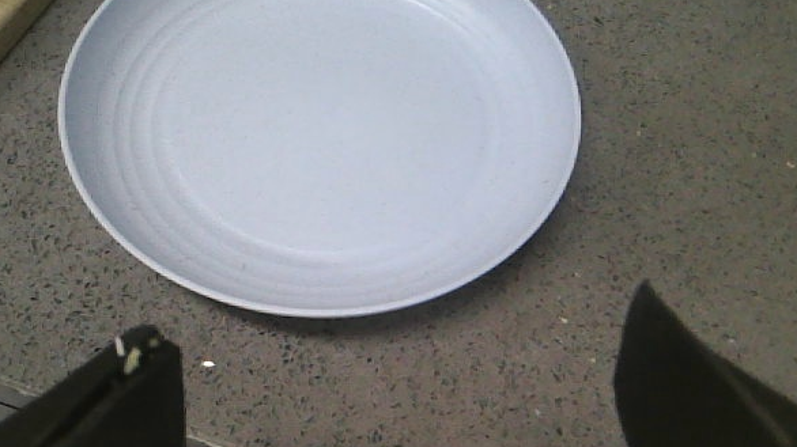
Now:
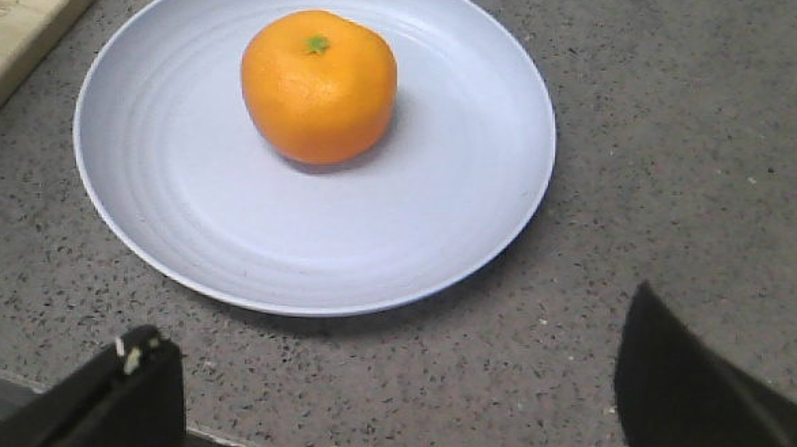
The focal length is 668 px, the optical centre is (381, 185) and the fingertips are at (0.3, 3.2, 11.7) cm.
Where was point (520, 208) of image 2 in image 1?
[541, 197]
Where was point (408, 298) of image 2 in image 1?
[420, 298]
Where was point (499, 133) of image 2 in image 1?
[519, 114]
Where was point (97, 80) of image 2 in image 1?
[84, 53]
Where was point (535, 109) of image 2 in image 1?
[558, 87]
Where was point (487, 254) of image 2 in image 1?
[506, 249]
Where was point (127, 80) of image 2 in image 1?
[117, 53]
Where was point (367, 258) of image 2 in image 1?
[375, 251]
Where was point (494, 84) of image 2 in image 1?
[513, 59]
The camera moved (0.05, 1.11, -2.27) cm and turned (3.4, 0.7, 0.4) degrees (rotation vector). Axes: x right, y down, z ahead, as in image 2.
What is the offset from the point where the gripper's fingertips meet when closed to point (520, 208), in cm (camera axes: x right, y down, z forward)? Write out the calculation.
Match in image 1: (541, 197)
Lens distortion: small
Without the rotation = (541, 197) rotated by (-3.4, -0.7, -0.4) degrees = (533, 236)
Disparity in y = 236 - 208 = 28 px
Pixels from centre = 236 - 185 = 51 px
Depth = (focal length · move down - pixels from centre · move ahead) / disparity = (668 · 1.11 - 51 · (-2.27)) / 28 = (741.48 - (-115.77)) / 28 = 857.25 / 28 = 30.6 cm
Right of the camera = (x - centre x) · depth / focal length = (520 - 381) · 30.6 / 668 = 6.4 cm
Down from the camera = (y - centre y) · depth / focal length = (208 - 185) · 30.6 / 668 = 1.1 cm
From the fingertips = (right, down, depth) - fingertips = (6.4, 1.1, 30.6) - (0.3, 3.2, 11.7) = (6.1, -2.1, 18.9) cm
Between the fingers? no
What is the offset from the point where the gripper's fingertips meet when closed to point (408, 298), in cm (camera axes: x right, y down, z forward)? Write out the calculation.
Match in image 1: (420, 298)
Lens distortion: small
Without the rotation = (420, 298) rotated by (-3.4, -0.7, -0.4) degrees = (413, 339)
Disparity in y = 339 - 298 = 41 px
Pixels from centre = 339 - 185 = 154 px
Depth = (focal length · move down - pixels from centre · move ahead) / disparity = (668 · 1.11 - 154 · (-2.27)) / 41 = (741.48 - (-349.58)) / 41 = 1091.06 / 41 = 26.6 cm
Right of the camera = (x - centre x) · depth / focal length = (408 - 381) · 26.6 / 668 = 1.1 cm
Down from the camera = (y - centre y) · depth / focal length = (298 - 185) · 26.6 / 668 = 4.5 cm
From the fingertips = (right, down, depth) - fingertips = (1.1, 4.5, 26.6) - (0.3, 3.2, 11.7) = (0.8, 1.3, 14.9) cm
Between the fingers? no
